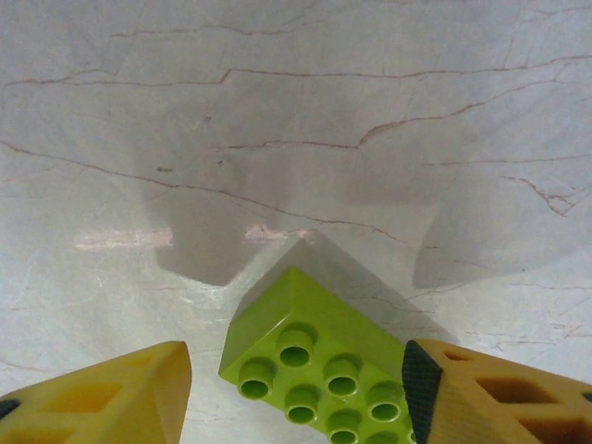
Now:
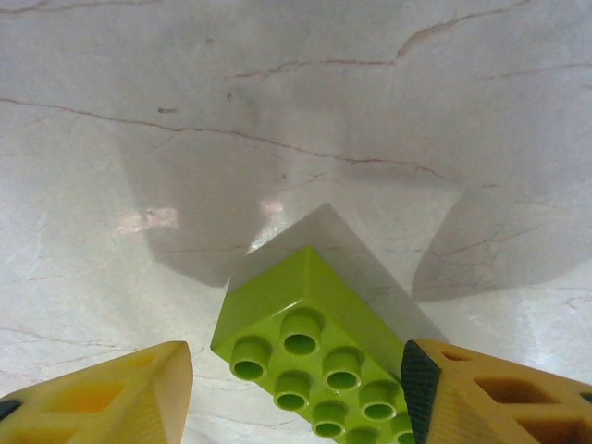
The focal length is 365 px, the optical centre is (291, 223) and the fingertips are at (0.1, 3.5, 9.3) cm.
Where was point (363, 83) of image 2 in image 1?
[332, 161]
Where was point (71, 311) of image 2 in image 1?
[48, 340]
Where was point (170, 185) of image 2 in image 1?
[161, 231]
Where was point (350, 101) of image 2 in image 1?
[321, 173]
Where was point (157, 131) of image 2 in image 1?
[154, 186]
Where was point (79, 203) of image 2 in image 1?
[73, 242]
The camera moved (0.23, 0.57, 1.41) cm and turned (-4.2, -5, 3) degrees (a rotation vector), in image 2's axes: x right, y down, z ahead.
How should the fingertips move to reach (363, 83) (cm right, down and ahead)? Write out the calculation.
In image 1: (332, 161)
Lens distortion: small
Corrected for the turn = (332, 161) rotated by (4.2, 5, -3) degrees = (361, 129)
Parallax in y = 129 - 83 = 46 px
Pixels from centre = 129 - 223 = -94 px
Depth = (focal length × move down - pixels from centre × move ahead) / parallax = (365 × 0.57 - (-94) × 1.41) / 46 = (208.05 - (-132.54)) / 46 = 340.59 / 46 = 7.4 cm
Right of the camera = (x - centre x) × depth / focal length = (363 - 291) × 7.4 / 365 = 1.5 cm
Down from the camera = (y - centre y) × depth / focal length = (83 - 223) × 7.4 / 365 = -2.8 cm
Offset = (right, down, depth) - fingertips = (1.5, -2.8, 7.4) - (0.1, 3.5, 9.3) = (1.4, -6.3, -1.9) cm
Would closing now pinch that exact spot? no
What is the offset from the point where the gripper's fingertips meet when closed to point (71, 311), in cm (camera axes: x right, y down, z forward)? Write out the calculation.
In image 1: (48, 340)
Lens distortion: small
Corrected for the turn = (48, 340) rotated by (4.2, 5, -3) degrees = (101, 317)
Parallax in x = 101 - 71 = 30 px
Pixels from centre = 101 - 291 = -190 px
Depth = (focal length × move right - pixels from centre × move ahead) / parallax = (365 × 0.23 - (-190) × 1.41) / 30 = (83.95 - (-267.9)) / 30 = 351.85 / 30 = 11.7 cm
Right of the camera = (x - centre x) × depth / focal length = (71 - 291) × 11.7 / 365 = -7.1 cm
Down from the camera = (y - centre y) × depth / focal length = (311 - 223) × 11.7 / 365 = 2.8 cm
Offset = (right, down, depth) - fingertips = (-7.1, 2.8, 11.7) - (0.1, 3.5, 9.3) = (-7.2, -0.7, 2.4) cm
Would closing now pinch that exact spot? no
